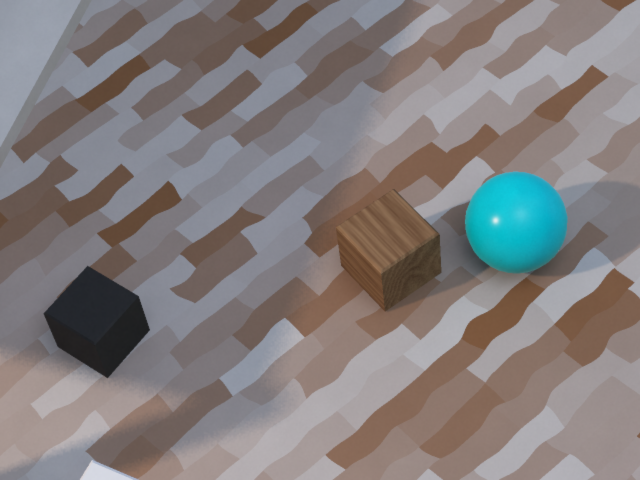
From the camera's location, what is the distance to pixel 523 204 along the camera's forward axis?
27.79 inches

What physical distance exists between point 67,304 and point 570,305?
0.227m

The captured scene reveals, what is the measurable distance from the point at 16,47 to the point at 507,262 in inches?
11.53

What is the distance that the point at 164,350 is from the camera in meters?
0.733

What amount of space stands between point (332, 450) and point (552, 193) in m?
0.151

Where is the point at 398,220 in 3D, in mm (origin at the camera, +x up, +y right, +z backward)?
(9, 35, -722)

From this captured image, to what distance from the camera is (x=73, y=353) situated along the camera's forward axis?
2.395 ft

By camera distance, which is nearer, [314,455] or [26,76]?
[314,455]

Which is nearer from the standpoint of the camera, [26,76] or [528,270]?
[528,270]

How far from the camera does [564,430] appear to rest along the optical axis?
69.1cm

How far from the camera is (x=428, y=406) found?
70.4 centimetres

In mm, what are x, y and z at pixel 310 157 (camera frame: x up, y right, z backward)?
(41, -5, -789)

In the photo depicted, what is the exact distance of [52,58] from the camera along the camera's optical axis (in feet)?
2.735

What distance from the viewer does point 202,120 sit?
809 mm

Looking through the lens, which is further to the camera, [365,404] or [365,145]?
[365,145]

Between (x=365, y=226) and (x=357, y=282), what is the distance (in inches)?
1.33

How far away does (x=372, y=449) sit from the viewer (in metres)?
0.694
